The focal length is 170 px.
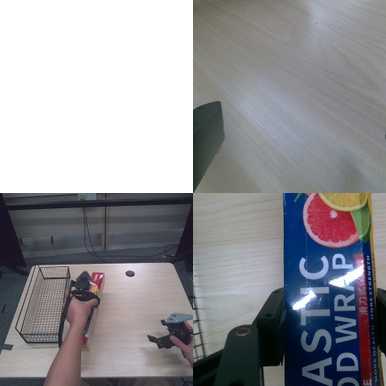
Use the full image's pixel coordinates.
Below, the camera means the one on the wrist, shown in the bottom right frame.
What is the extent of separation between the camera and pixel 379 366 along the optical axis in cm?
7.3

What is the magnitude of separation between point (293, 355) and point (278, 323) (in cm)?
1.7

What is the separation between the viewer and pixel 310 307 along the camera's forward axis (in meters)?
0.079

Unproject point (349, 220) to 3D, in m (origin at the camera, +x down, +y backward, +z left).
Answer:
(-0.034, -0.082, -0.029)

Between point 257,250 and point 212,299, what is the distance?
7.7 centimetres

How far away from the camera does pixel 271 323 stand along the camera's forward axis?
0.231 ft

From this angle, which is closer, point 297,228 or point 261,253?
point 297,228

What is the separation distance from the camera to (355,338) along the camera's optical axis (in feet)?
0.242

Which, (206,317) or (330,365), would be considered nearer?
(330,365)

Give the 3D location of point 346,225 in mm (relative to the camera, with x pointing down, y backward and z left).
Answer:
(-31, -82, -28)

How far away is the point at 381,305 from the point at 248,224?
19.0cm

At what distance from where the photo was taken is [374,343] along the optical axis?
74 millimetres

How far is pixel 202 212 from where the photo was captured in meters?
0.217

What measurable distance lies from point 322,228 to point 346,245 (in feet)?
0.046

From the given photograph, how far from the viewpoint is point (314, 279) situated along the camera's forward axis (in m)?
0.080

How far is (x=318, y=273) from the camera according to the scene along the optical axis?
0.080 metres
